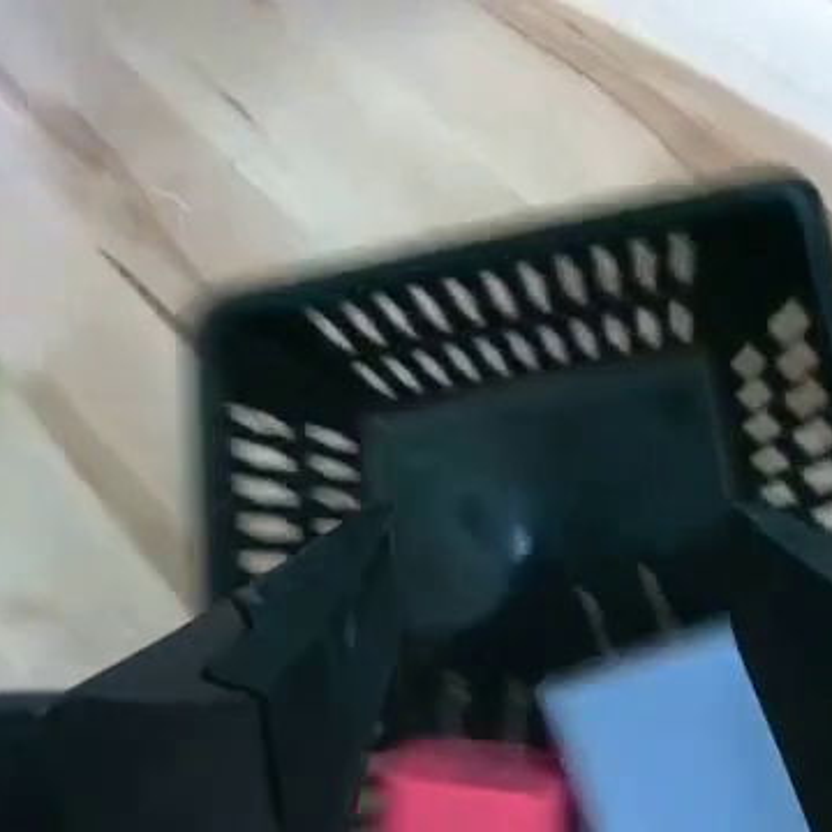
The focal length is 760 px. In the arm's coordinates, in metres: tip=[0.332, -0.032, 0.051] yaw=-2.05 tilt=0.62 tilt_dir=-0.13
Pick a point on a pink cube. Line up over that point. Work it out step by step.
Pink cube: pixel (451, 796)
Going straight down, the gripper lands at: (616, 550)
Error right in the image ≈ -0.027 m
Error up in the image ≈ -0.043 m
Image right, in the arm's axes = (cos(yaw), sin(yaw)) = (cos(-2.05), sin(-2.05)) = (-0.461, -0.887)
Image up, in the arm's axes = (-sin(yaw), cos(yaw)) = (0.887, -0.461)
Move = error right × image right + error up × image up = -0.027 × (-0.461, -0.887) + (-0.043) × (0.887, -0.461) = (-0.026, 0.044) m
Target = tip + move = (0.332, -0.032) + (-0.026, 0.044) = (0.306, 0.012) m
Distance to move = √((-0.026)² + 0.044²) = 0.051 m
Lined up to begin with (within 0.02 m)? 0.051 ≥ 0.02, so no
